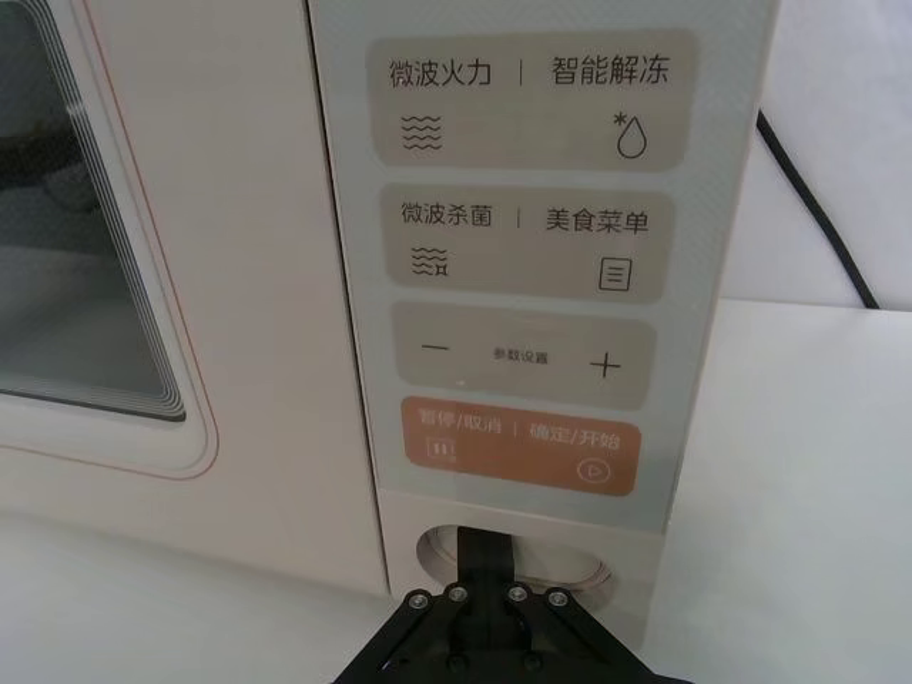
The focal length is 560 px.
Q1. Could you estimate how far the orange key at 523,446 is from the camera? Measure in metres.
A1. about 0.138 m

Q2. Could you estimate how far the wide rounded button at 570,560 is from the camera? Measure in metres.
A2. about 0.164 m

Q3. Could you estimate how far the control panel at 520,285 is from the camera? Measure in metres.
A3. about 0.117 m

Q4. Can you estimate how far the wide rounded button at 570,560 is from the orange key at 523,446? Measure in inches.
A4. about 1.9 in

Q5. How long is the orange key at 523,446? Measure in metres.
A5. about 0.058 m

